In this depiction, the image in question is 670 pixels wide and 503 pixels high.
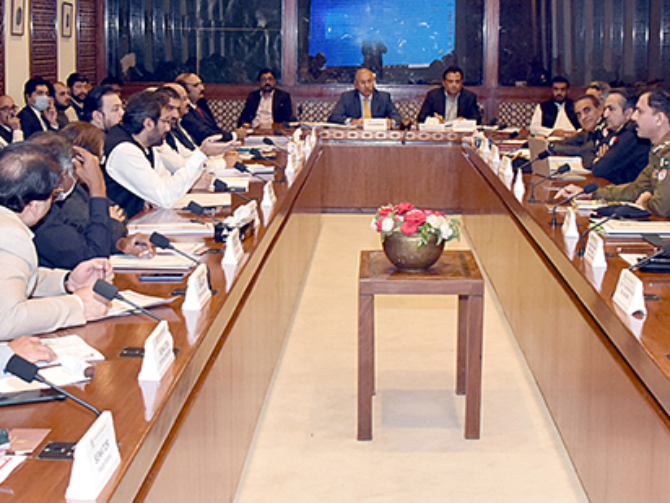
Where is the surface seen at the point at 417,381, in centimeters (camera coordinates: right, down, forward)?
(31, 50, 428)

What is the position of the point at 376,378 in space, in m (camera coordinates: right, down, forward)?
(0.16, 0.49, 4.30)

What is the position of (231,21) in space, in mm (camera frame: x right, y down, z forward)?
(-1004, -2232, 10743)

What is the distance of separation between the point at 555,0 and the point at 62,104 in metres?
4.93

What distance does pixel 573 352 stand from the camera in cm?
357

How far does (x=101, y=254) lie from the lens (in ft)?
10.9

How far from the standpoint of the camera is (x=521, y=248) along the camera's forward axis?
5.05 meters

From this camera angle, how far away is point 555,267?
4.10 meters

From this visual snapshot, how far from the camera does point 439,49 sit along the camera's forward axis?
428 inches

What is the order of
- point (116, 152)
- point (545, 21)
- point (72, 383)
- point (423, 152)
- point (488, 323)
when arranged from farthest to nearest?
point (545, 21), point (423, 152), point (488, 323), point (116, 152), point (72, 383)

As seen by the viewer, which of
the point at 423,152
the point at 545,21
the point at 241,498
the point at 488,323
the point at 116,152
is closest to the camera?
the point at 241,498

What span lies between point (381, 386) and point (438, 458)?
75 cm

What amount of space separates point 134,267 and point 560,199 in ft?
8.22

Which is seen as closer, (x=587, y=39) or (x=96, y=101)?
(x=96, y=101)

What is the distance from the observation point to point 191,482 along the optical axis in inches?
92.3

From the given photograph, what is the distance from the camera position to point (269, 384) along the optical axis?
4199 mm

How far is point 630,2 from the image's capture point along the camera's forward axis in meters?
10.6

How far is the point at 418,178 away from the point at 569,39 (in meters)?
3.28

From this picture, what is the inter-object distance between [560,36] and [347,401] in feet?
24.5

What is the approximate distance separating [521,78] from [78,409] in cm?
932

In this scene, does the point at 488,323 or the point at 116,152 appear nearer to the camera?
the point at 116,152

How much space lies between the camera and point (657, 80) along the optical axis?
1048 centimetres

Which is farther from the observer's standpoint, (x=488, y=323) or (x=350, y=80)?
(x=350, y=80)
